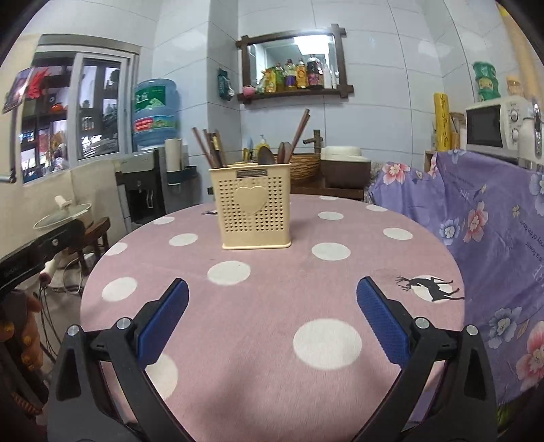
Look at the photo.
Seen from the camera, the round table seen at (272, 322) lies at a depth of 216 mm.
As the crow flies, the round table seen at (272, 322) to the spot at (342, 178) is 755 mm.
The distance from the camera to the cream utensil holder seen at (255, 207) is 364 mm.
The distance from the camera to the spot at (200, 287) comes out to 280 mm.
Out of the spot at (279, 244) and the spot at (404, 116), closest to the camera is the spot at (279, 244).
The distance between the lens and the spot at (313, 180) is 1049 mm.
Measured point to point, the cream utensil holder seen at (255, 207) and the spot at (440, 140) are 1166 mm apart.
